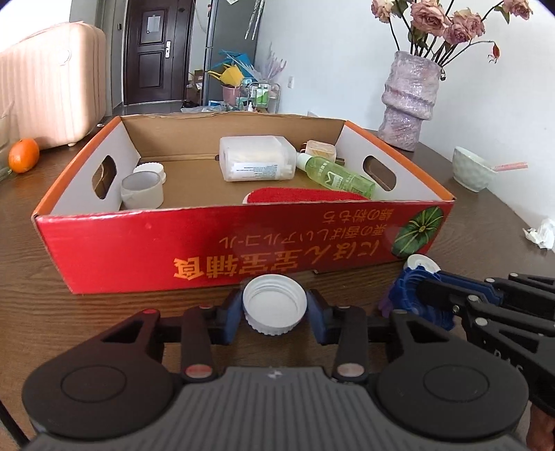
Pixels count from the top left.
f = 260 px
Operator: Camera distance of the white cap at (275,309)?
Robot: 145 millimeters.
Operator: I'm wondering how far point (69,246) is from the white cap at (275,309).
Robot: 128 millimeters.
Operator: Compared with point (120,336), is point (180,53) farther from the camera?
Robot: Yep.
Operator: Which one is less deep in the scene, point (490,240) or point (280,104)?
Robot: Point (490,240).
